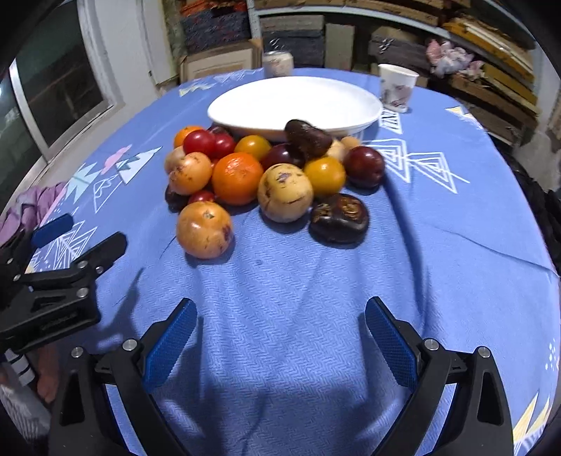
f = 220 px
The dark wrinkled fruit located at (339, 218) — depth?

14.9 centimetres, roughly.

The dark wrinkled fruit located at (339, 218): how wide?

It measures about 4.4 centimetres.

